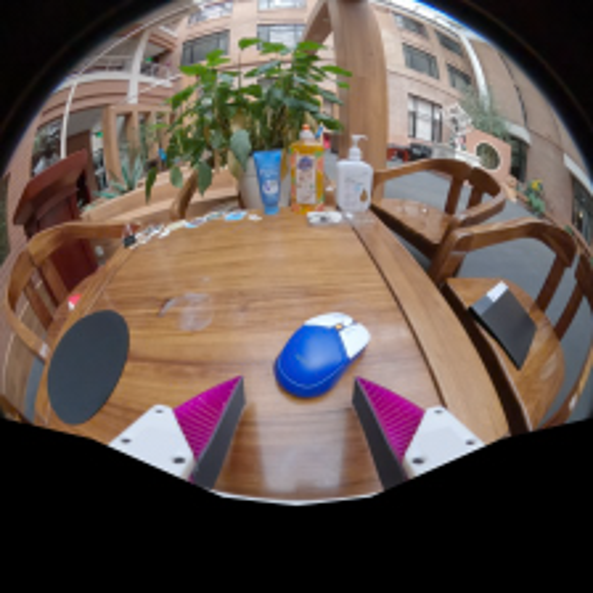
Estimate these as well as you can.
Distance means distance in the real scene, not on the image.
From point (475,247) to point (165,144) it is 703.2 cm.
The camera is separated from point (409,120) by 472.8 cm.
The camera sees point (472,350) at a depth of 21.8 cm.
In this image, the depth of point (438,316) is roughly 26.5 cm.
From point (371,287) to point (472,350) it is 17.0 cm.
In this image, the depth of point (371,287) is roughly 32.0 cm.
The distance between the camera and point (475,247) comes out to 54.7 cm.
Going straight from point (438,316) to point (258,266) covers 28.0 cm.
